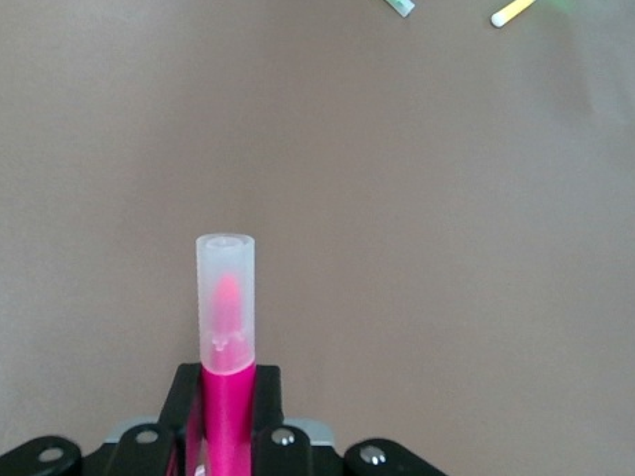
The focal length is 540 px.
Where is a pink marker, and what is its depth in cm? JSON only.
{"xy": [226, 330], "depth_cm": 14.5}
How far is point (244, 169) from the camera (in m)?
0.37
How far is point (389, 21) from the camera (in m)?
0.52
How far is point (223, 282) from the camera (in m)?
0.14
